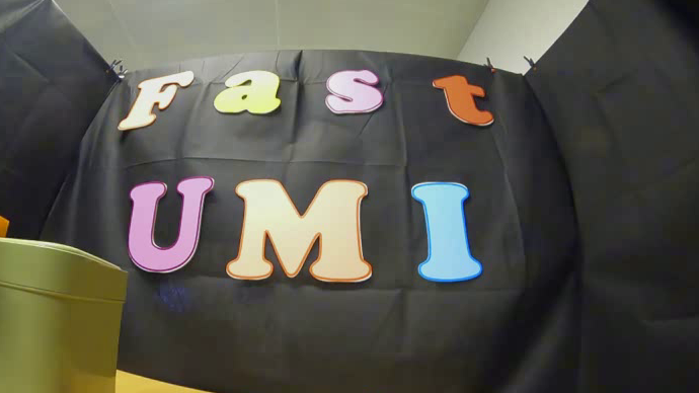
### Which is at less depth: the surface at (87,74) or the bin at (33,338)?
The bin at (33,338)

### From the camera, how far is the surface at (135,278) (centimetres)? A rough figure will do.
78 cm

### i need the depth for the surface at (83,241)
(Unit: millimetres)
827 mm

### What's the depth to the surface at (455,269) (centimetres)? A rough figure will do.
77 cm

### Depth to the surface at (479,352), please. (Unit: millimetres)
681 mm

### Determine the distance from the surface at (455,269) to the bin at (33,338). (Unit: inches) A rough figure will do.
33 in

